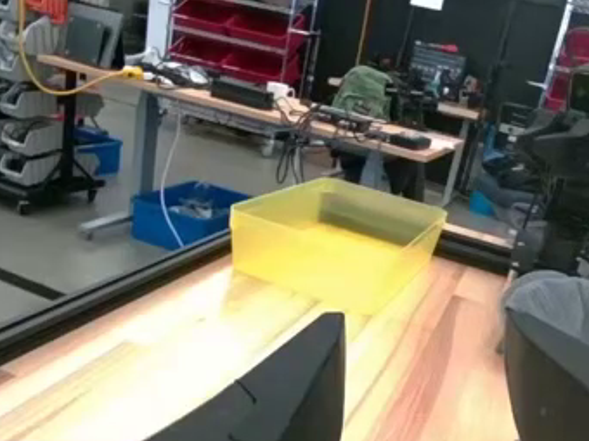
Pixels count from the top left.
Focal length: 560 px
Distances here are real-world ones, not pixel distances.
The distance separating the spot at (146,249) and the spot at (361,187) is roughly 2.31 m.
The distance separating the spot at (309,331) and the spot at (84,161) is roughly 3.63 m.
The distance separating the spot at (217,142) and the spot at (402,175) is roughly 2.39 m.
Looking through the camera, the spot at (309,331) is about 0.10 m away.
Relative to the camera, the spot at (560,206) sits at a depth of 0.67 m.
